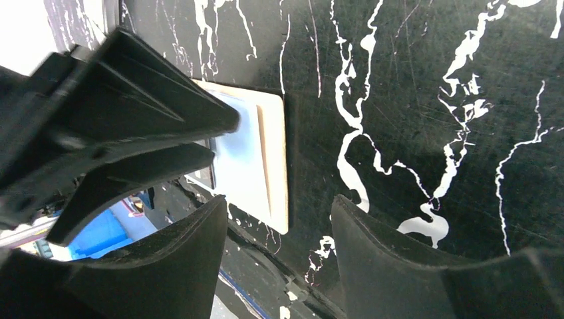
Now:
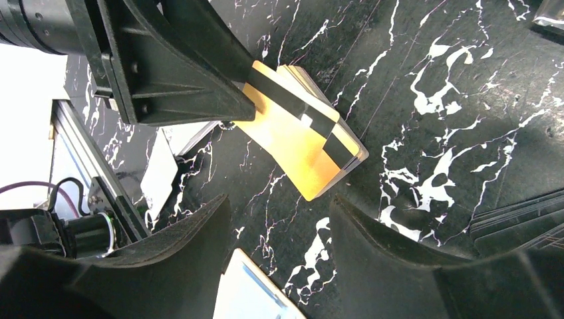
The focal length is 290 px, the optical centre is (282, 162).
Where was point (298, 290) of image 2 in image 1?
[208, 64]
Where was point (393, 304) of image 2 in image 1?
on the gripper
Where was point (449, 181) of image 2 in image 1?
out of view
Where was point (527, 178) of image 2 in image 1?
out of view
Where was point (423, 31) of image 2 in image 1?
out of view
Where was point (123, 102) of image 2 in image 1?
moved
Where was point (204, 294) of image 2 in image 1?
on the gripper
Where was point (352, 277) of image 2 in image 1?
on the gripper
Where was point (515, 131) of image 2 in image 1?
out of view
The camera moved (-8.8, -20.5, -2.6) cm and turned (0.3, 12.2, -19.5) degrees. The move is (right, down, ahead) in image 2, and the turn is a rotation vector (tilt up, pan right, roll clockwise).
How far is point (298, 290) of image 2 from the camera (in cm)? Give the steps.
In image 1: (208, 64)
Lens distortion: small
Without the rotation = (208, 64) rotated by (-0.3, -12.2, 19.5) degrees = (180, 28)
Parallax in y = 28 - 290 = -262 px
Pixels from centre = 28 - 162 = -134 px
Depth = (focal length * move down - pixels from centre * move ahead) / parallax = (290 * (-20.5) - (-134) * (-2.6)) / (-262) = (-5945 - 348.4) / (-262) = -6293.4 / (-262) = 24.0 cm
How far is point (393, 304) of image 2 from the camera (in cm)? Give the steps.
In image 1: it moves with the camera, so can't triangulate
Depth ≈ 6.5 cm
